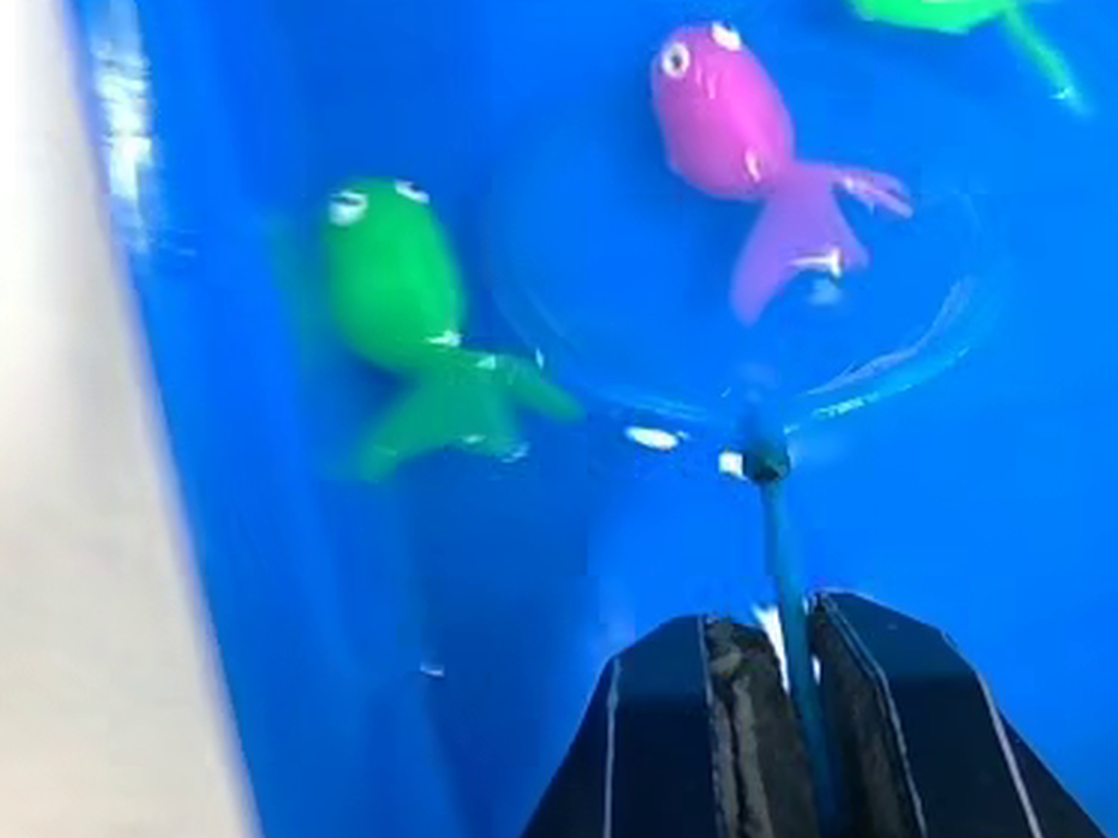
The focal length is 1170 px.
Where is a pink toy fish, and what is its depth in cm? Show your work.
Position in the image: (725, 123)
Edge pixels: (706, 28), (832, 275)
Span in pixels = sqrt((832 - 706)^2 + (275 - 28)^2) = 277 px
Physical span ≈ 3.7 cm
Distance from the camera = focal length * physical span / span in pixels = 1170 * 3.7 / 277 = 15.6 cm
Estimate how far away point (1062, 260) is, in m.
0.176
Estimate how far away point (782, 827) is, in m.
0.069
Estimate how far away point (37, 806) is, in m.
0.158
